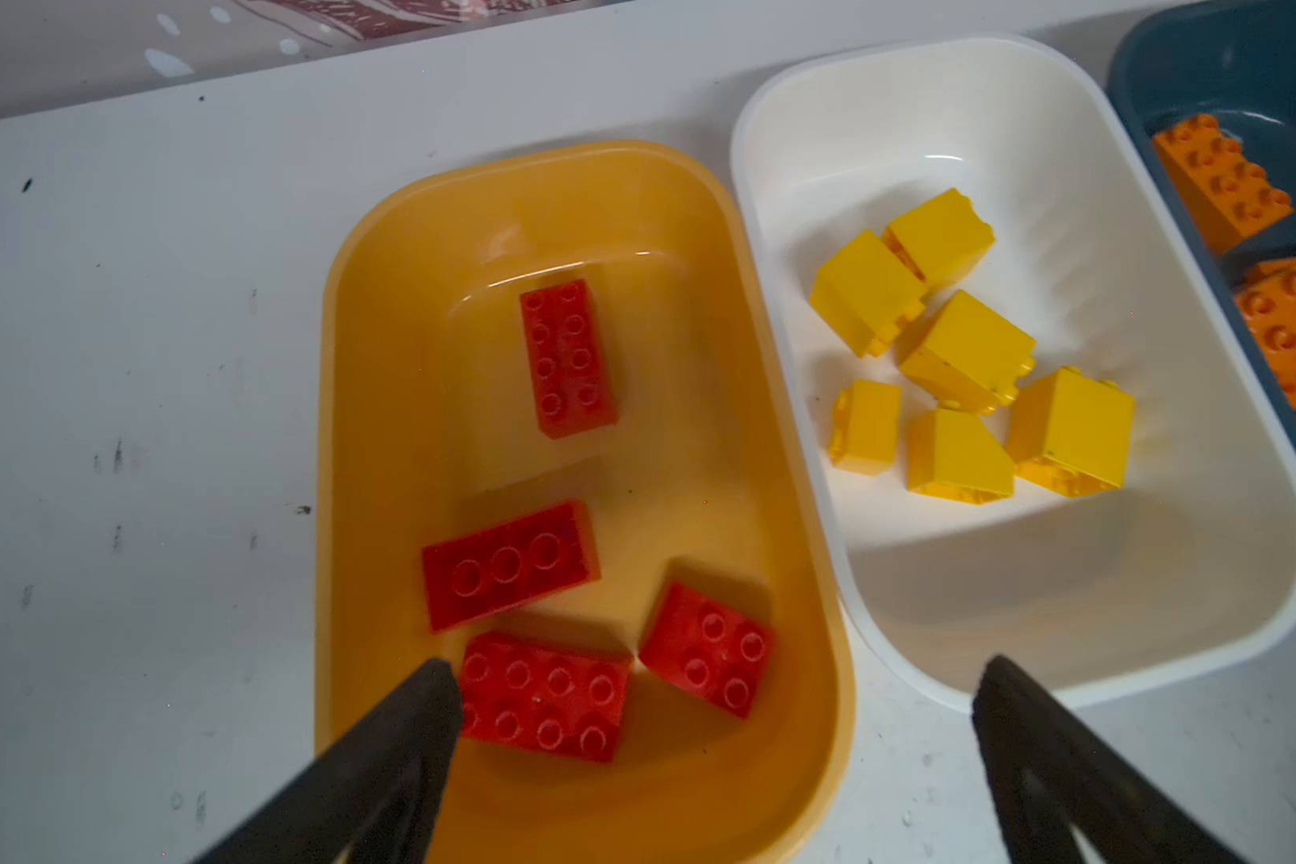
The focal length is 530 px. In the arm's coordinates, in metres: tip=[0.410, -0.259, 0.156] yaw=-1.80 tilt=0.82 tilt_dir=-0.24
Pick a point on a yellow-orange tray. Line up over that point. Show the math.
Yellow-orange tray: pixel (531, 160)
Where the gripper would land: (708, 630)
Gap right in the picture ≈ -0.074 m
Gap up in the picture ≈ 0.174 m
Picture right, in the arm's axes = (cos(yaw), sin(yaw)) = (cos(-1.80), sin(-1.80)) = (-0.227, -0.974)
Picture up, in the arm's axes = (-sin(yaw), cos(yaw)) = (0.974, -0.227)
Move = gap right · picture right + gap up · picture up = -0.074 · (-0.227, -0.974) + 0.174 · (0.974, -0.227) = (0.186, 0.033) m
Target = tip + move = (0.410, -0.259) + (0.186, 0.033) = (0.596, -0.226) m
Distance to move = √(0.186² + 0.033²) = 0.189 m
Lined up already (within 0.02 m)? 0.189 ≥ 0.02, so no
